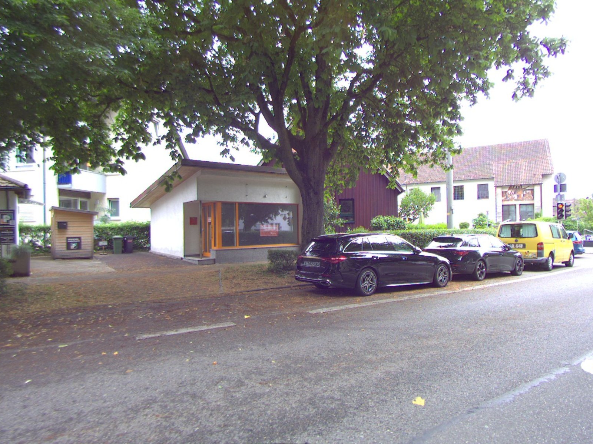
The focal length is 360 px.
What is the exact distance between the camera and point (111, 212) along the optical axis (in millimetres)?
22685

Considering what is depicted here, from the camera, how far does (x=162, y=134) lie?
30.7 feet

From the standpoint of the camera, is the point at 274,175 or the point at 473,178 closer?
the point at 274,175

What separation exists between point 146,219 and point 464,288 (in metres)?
17.3

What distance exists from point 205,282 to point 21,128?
5.58m

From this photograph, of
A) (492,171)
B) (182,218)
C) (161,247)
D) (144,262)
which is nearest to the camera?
(144,262)

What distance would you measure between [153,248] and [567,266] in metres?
19.1

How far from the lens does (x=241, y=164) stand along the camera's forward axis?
15.1 m

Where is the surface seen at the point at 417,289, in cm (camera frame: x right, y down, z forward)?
(302, 163, 924)

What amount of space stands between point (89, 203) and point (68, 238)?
7.91m

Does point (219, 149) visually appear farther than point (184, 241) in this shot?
No

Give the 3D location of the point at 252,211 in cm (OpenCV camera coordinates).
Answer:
(-265, -61, 2153)

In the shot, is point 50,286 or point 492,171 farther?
point 492,171

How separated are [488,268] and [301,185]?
693 cm

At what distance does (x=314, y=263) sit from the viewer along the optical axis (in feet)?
28.4

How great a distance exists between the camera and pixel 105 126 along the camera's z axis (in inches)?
433

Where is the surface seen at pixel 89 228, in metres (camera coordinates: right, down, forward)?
(-9.45, 0.28, 16.29)

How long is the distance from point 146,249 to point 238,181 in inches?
326

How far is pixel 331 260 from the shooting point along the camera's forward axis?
8150 millimetres

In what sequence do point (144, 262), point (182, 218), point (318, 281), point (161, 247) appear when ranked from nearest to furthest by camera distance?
1. point (318, 281)
2. point (144, 262)
3. point (182, 218)
4. point (161, 247)

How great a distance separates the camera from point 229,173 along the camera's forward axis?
15052 mm

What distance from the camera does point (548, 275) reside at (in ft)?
41.4

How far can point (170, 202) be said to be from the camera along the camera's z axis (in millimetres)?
16958
